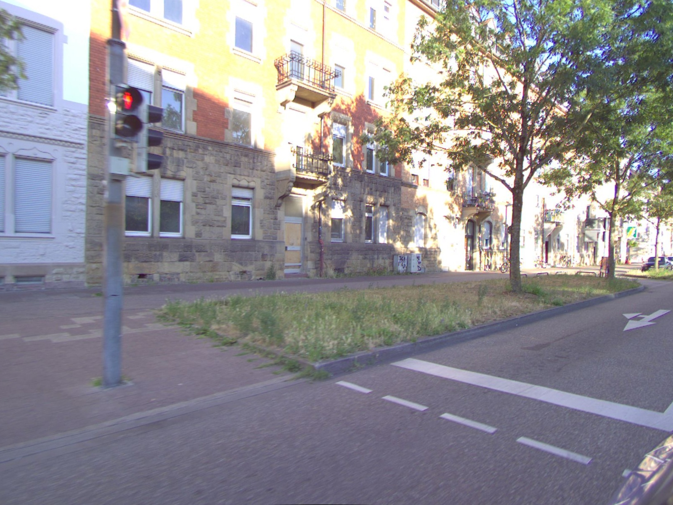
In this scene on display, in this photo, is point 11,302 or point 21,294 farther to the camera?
point 21,294

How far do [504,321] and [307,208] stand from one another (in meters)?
11.2

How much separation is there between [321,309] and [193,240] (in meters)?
8.35

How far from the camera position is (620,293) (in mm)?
15606

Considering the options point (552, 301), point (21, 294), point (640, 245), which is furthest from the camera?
point (640, 245)

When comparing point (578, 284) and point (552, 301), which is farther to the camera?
point (578, 284)

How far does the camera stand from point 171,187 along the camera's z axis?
46.8 feet

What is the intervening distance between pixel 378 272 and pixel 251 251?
24.3 ft

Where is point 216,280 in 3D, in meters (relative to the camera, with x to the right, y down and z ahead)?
(-4.36, 0.96, 15.04)

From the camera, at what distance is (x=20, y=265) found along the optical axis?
11101 millimetres

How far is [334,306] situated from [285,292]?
2732 millimetres

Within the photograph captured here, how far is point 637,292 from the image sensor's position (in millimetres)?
16535

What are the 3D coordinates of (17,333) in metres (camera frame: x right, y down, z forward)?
(-4.96, 1.21, 6.35)

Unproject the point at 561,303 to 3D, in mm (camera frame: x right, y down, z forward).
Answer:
(6101, 1323, 11556)

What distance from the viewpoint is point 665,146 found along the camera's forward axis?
18.5m

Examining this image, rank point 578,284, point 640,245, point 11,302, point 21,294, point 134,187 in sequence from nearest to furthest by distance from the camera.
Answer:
point 11,302, point 21,294, point 134,187, point 578,284, point 640,245

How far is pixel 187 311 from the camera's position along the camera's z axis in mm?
8362

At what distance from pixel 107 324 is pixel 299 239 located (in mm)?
11518

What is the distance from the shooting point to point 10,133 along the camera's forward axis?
10841 mm

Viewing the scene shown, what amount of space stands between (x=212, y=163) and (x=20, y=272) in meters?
6.76

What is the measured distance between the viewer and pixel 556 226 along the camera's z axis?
3818cm

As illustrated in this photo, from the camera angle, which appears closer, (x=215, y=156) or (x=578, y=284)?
(x=215, y=156)

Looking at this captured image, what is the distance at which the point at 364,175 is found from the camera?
20942mm
